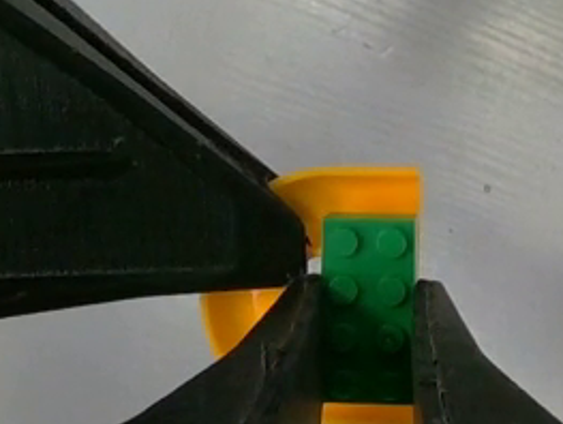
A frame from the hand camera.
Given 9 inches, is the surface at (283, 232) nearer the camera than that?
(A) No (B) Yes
B
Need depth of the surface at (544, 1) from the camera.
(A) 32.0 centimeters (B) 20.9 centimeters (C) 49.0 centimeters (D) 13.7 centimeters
A
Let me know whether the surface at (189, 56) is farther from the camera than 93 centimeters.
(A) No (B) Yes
A
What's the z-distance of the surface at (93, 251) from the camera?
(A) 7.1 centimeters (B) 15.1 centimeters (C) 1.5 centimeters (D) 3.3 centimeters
B
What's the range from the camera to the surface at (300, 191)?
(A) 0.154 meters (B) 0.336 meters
A
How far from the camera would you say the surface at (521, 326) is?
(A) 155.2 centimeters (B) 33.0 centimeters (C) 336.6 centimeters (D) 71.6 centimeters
B
